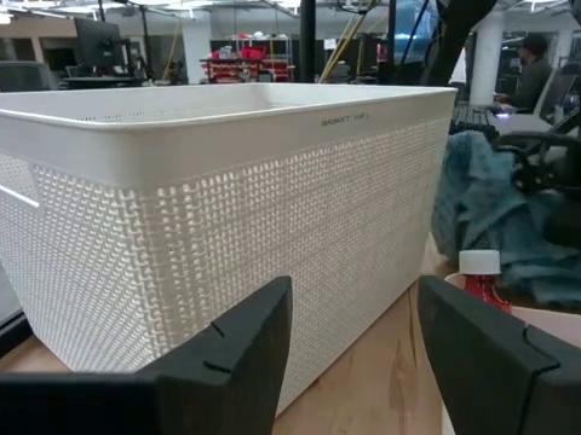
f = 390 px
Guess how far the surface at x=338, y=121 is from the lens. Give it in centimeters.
23.2 cm
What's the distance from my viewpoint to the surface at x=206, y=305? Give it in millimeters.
201 mm
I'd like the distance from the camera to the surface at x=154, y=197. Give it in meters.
0.165 m
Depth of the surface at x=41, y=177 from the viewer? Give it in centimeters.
20.8 cm
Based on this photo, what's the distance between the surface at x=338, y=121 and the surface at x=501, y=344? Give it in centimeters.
18.6 cm
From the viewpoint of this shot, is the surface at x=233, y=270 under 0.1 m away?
no
